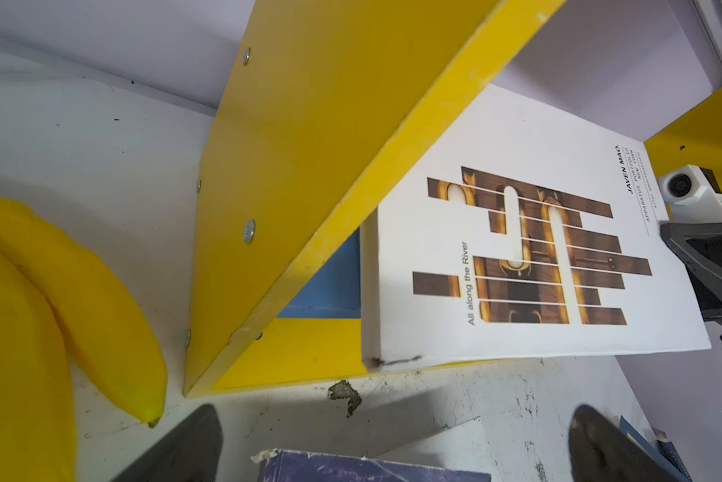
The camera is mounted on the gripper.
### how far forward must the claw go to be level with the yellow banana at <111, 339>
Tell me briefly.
Approximately 7.3 centimetres.

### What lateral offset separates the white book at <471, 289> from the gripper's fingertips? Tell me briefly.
Roughly 3.3 centimetres right for the white book at <471, 289>.

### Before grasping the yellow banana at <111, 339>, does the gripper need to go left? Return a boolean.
true

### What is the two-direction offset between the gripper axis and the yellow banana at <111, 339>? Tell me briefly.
The gripper should go 14.8 centimetres left and 4.0 centimetres down.

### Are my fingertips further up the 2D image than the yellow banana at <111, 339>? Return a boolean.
False.

